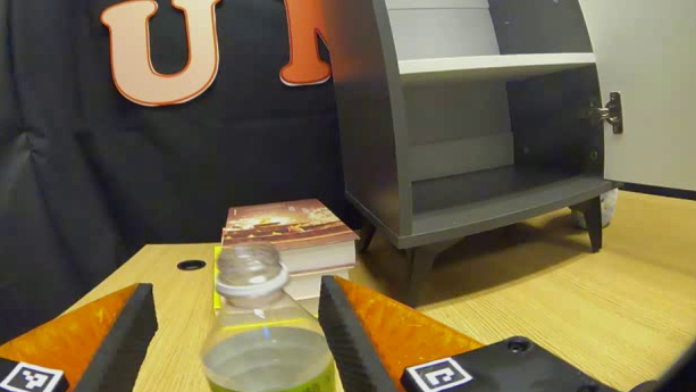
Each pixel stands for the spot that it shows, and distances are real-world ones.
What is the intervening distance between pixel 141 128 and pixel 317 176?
43.1 cm

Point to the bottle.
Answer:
[273,384]

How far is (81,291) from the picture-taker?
29.49 inches

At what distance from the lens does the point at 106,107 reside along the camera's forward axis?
0.688 meters

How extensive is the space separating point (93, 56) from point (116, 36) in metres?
0.084

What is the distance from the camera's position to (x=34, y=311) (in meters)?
0.586

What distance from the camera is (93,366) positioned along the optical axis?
78mm

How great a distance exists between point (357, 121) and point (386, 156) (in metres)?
0.141

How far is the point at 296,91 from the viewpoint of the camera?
0.755 meters

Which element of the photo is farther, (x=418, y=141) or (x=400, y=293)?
(x=418, y=141)

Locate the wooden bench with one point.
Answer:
(563, 311)

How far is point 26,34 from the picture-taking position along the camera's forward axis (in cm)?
53.0

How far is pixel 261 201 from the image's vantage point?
2.705 feet

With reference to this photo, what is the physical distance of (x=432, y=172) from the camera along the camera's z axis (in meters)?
0.696

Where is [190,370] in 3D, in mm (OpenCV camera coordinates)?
(-155, 241, 349)

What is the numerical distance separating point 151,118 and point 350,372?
0.799 metres

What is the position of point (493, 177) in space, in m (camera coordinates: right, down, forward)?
(0.269, -0.023, 0.629)

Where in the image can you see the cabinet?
(450,49)

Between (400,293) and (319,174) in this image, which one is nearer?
(400,293)
